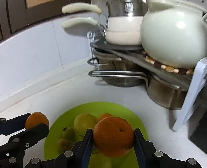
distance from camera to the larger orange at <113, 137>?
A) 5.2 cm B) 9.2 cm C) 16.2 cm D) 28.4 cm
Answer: B)
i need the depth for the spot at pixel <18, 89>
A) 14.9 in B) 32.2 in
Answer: A)
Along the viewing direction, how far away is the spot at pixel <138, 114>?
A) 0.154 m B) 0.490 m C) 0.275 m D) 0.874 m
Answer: C)
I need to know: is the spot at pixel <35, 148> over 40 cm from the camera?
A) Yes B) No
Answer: B)
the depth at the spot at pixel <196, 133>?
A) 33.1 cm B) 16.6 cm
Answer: B)
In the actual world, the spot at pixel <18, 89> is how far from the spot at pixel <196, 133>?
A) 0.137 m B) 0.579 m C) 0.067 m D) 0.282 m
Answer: B)
